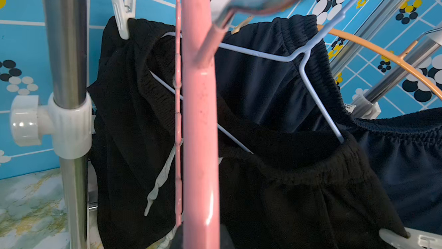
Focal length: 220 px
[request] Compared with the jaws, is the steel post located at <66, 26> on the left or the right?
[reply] left
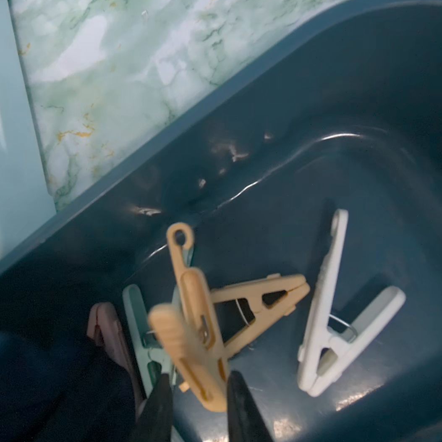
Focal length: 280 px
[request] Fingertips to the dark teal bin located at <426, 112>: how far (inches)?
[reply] 5.3
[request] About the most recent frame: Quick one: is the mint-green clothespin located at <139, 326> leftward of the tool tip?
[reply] Yes.
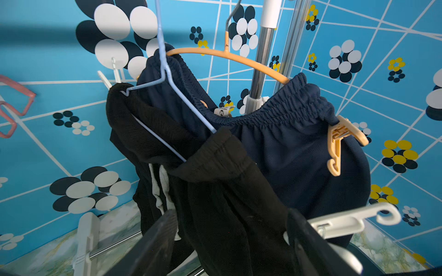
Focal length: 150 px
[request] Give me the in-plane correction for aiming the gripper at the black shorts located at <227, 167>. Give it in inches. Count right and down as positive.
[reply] +0.0, -0.1
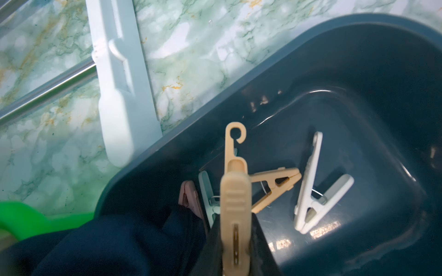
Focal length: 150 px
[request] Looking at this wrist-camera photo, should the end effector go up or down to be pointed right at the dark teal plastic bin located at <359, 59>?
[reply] up
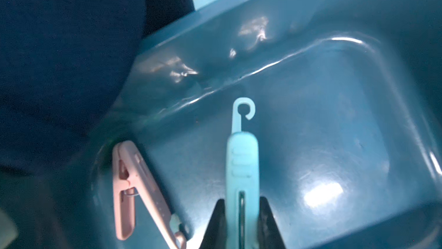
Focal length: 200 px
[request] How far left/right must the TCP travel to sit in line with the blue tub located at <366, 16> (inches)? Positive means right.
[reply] +3.0
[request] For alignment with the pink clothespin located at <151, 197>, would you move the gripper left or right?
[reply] left
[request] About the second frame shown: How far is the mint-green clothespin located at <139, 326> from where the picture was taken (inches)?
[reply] 5.6
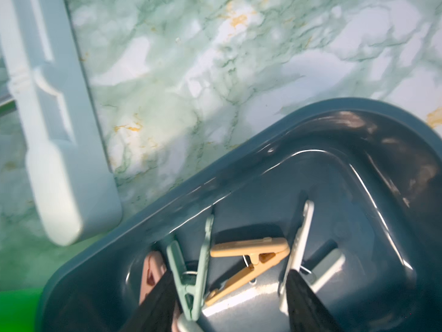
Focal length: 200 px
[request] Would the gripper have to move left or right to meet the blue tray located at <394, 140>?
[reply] right
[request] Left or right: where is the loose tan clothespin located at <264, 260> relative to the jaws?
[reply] right
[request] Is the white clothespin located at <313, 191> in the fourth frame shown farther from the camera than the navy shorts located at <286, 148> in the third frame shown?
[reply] No.
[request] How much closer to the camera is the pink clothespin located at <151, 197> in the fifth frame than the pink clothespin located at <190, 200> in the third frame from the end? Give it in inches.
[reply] 0.8
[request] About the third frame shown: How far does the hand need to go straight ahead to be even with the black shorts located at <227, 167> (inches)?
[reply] 1.6
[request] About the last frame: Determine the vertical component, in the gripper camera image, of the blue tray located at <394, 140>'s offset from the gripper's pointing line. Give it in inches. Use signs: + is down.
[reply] -2.1
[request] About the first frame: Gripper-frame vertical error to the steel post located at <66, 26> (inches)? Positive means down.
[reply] -2.9
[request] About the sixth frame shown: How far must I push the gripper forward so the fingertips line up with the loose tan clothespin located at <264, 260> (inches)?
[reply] 1.6
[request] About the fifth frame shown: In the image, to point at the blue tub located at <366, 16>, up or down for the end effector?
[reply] up
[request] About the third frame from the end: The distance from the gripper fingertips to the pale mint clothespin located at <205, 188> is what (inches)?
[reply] 2.2
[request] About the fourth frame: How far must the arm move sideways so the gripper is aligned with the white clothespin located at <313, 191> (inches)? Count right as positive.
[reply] +2.8
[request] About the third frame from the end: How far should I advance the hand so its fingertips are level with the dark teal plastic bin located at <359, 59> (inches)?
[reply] 2.1
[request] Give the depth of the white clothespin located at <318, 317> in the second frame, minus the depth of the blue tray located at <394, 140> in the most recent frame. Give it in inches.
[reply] 0.8
